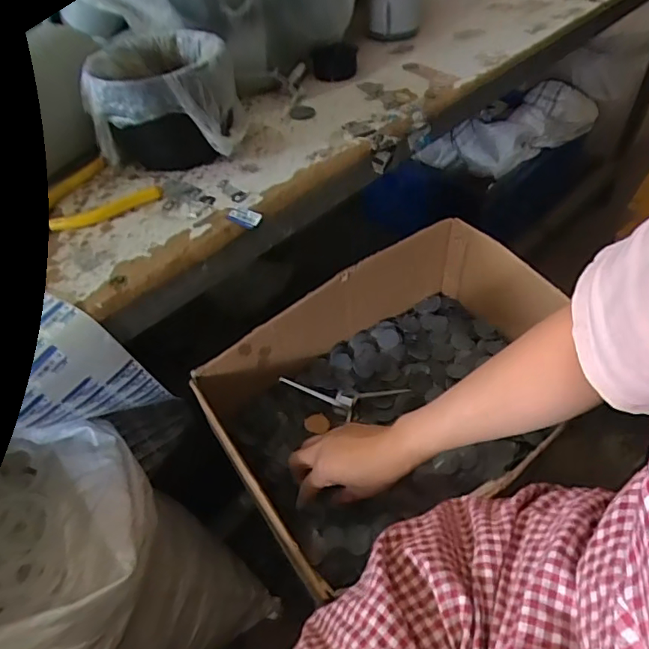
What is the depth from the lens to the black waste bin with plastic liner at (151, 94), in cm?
60.7
